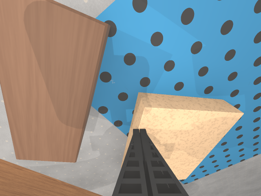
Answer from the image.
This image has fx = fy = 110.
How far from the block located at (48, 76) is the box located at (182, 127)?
Estimated: 11.3 centimetres.
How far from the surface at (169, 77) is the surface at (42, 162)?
Estimated: 19.8 centimetres.
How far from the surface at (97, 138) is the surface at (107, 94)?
Estimated: 7.0 centimetres.
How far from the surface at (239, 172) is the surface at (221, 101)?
Estimated: 29.8 centimetres.
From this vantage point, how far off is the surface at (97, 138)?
Approximately 14.4 centimetres.
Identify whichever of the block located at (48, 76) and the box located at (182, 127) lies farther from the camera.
the box
